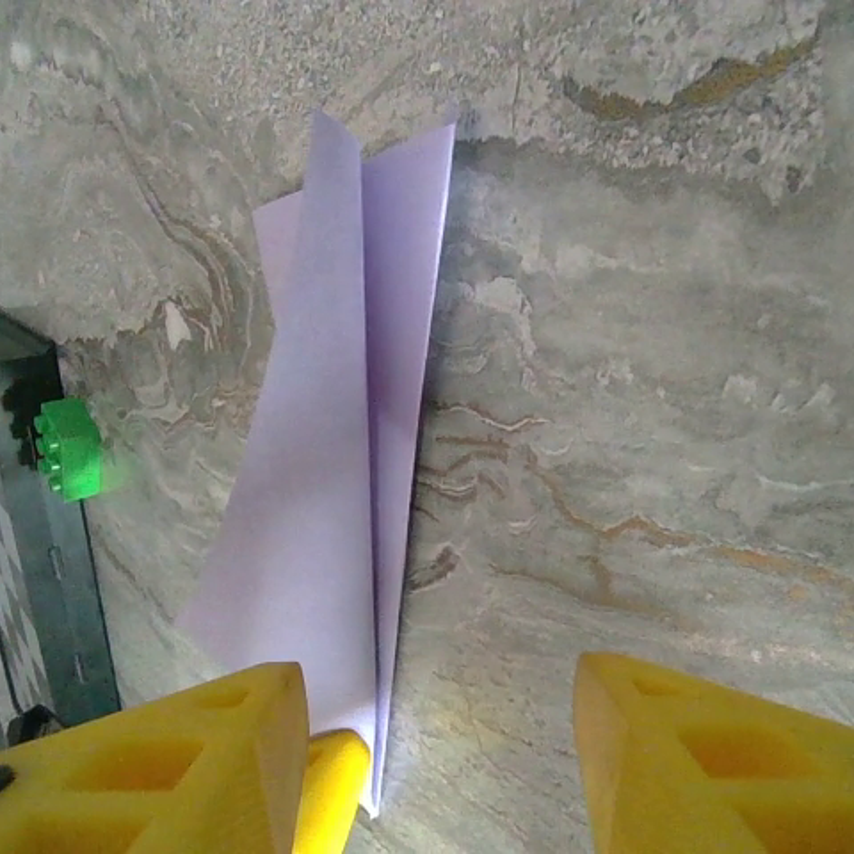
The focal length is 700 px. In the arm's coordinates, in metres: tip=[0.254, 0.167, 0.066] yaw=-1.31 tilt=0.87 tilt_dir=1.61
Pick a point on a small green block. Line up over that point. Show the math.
Small green block: at (70, 445)
Where the gripper would land: (656, 568)
Gap right in the picture ≈ -0.328 m
Gap up in the picture ≈ -0.044 m, ignoring height (the point only appears above the landing spot because of the viewpoint)
Picture right, in the arm's axes = (cos(yaw), sin(yaw)) = (cos(-1.31), sin(-1.31)) = (0.258, -0.966)
Picture up, in the arm's axes = (-sin(yaw), cos(yaw)) = (0.966, 0.258)
Move = gap right × picture right + gap up × picture up = -0.328 × (0.258, -0.966) + (-0.044) × (0.966, 0.258) = (-0.127, 0.305) m
Target = tip + move = (0.254, 0.167) + (-0.127, 0.305) = (0.127, 0.472) m
Distance to move = √((-0.127)² + 0.305²) = 0.330 m
Lined up before the move (within 0.02 m)? 0.330 ≥ 0.02, so no
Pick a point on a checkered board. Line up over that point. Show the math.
Checkered board: at (25, 534)
Where the gripper would land: (656, 568)
Gap right in the picture ≈ -0.387 m
Gap up in the picture ≈ -0.108 m, ignoring height (the point only appears above the landing spot because of the viewpoint)
Picture right, in the arm's axes = (cos(yaw), sin(yaw)) = (cos(-1.31), sin(-1.31)) = (0.258, -0.966)
Picture up, in the arm's axes = (-sin(yaw), cos(yaw)) = (0.966, 0.258)
Move = gap right × picture right + gap up × picture up = -0.387 × (0.258, -0.966) + (-0.108) × (0.966, 0.258) = (-0.204, 0.346) m
Target = tip + move = (0.254, 0.167) + (-0.204, 0.346) = (0.050, 0.513) m
Distance to move = √((-0.204)² + 0.346²) = 0.402 m
Lined up before the move (within 0.02 m)? 0.402 ≥ 0.02, so no
